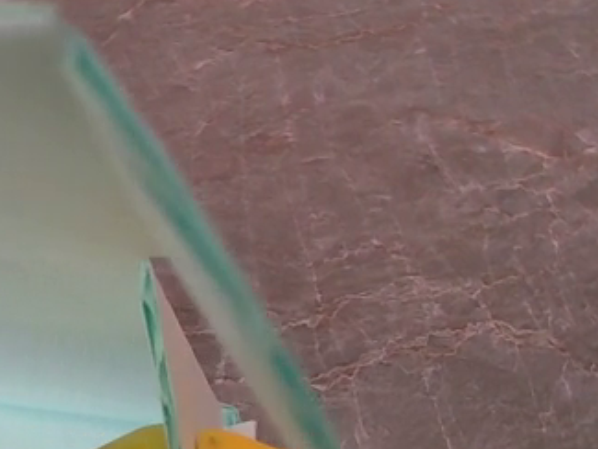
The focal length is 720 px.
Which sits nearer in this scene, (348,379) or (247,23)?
(348,379)

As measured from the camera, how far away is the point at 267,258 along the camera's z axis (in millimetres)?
234

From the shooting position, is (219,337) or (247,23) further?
(247,23)

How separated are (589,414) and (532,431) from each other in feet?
0.058

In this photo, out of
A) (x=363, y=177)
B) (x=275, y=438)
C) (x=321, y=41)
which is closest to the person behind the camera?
(x=275, y=438)

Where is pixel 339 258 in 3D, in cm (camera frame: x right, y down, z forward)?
(1.2, 1.1, 23.6)

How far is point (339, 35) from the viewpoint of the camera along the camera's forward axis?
273 mm

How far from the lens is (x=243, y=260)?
9.19 inches

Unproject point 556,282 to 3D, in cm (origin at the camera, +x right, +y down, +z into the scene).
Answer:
(7.9, 1.8, 23.8)

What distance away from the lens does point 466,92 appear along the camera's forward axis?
0.266m

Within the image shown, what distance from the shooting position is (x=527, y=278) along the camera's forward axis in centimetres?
23.7

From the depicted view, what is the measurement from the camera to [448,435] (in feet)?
0.708

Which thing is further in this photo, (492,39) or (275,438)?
(492,39)

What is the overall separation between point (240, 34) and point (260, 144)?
0.049 metres

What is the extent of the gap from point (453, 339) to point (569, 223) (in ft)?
0.187

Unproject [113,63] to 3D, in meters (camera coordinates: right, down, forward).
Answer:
(-0.070, -0.061, 0.262)

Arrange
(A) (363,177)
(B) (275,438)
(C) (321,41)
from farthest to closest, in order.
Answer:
(C) (321,41)
(A) (363,177)
(B) (275,438)

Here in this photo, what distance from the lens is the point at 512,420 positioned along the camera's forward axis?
21.9 centimetres

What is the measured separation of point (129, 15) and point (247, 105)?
63 mm

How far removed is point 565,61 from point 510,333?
0.353 feet

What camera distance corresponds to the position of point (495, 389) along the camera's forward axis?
222mm

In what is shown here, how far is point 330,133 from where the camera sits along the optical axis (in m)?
0.255

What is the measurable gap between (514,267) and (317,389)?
0.074 m
